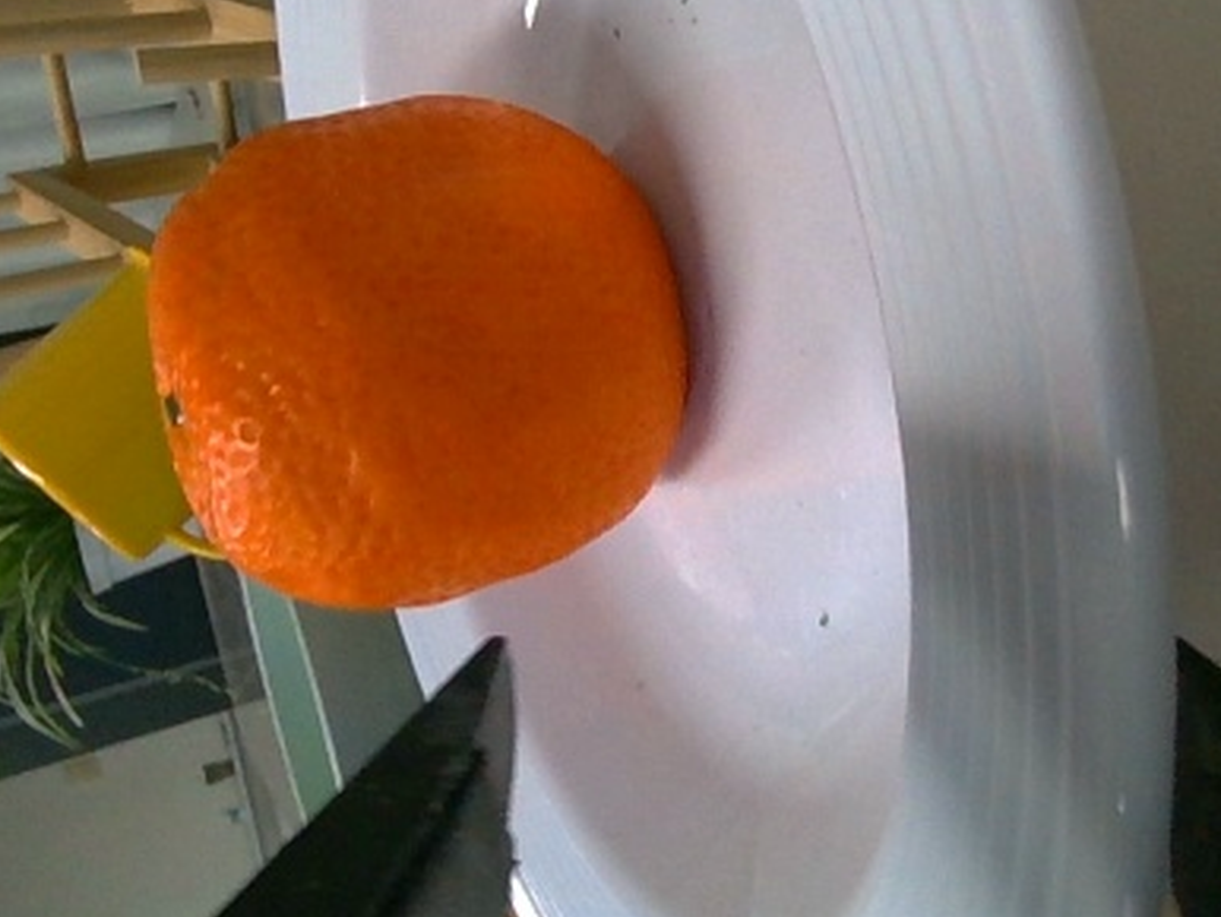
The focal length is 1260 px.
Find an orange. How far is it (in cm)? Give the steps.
Pixel: (422, 352)
Edge pixels: (163, 403), (684, 299)
Size in pixels = sqrt((684 - 163)^2 + (403 - 299)^2) = 531 px
Physical size: about 6.5 cm
Depth = focal length * physical size / size in pixels = 1260 * 6.5 / 531 = 15.4 cm
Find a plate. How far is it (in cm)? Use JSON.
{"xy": [956, 248], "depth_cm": 7.6}
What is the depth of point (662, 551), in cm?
19.6
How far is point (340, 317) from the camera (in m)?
0.139
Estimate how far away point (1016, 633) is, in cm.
8.0
